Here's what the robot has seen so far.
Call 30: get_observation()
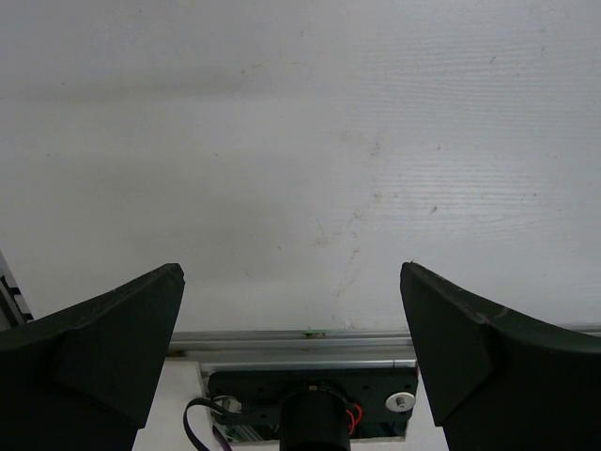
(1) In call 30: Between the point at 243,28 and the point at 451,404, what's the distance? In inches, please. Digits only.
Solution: 8
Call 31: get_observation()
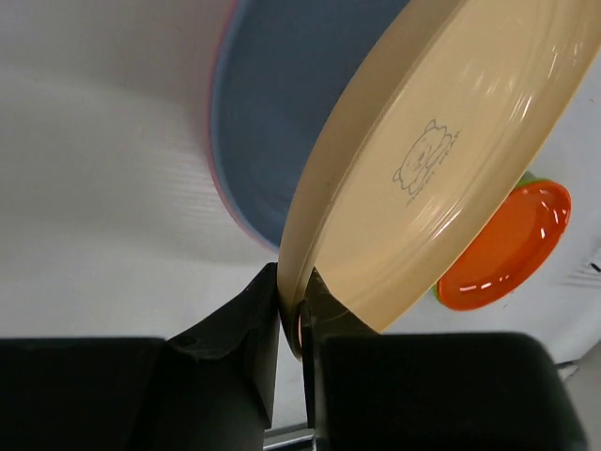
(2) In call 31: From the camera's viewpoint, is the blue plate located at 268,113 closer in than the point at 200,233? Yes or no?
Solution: yes
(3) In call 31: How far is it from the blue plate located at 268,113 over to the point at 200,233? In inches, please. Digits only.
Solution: 3
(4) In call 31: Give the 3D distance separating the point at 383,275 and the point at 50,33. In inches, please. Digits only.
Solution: 7
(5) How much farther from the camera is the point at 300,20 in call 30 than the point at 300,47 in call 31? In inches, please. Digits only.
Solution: 1
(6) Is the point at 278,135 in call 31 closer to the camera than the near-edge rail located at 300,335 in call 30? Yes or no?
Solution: yes
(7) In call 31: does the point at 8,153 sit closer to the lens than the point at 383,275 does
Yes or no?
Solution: yes
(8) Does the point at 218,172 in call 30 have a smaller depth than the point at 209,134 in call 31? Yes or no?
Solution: no
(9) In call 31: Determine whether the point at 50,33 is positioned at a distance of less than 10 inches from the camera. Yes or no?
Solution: yes
